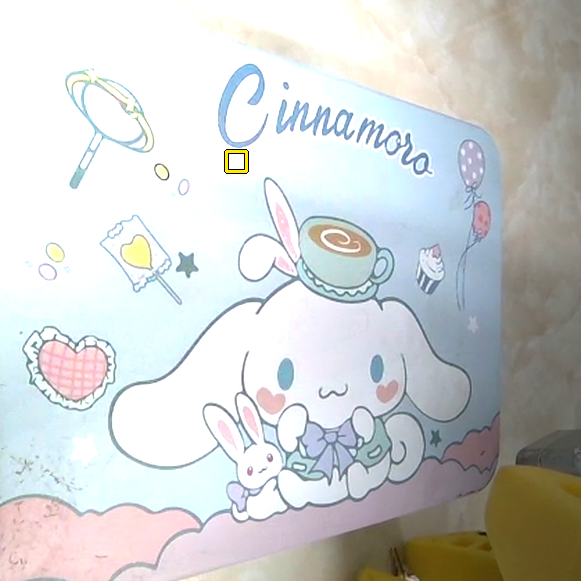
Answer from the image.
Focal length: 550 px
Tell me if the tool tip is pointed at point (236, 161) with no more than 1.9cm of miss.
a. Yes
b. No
b
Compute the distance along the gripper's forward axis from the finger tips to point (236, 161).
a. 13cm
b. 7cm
b
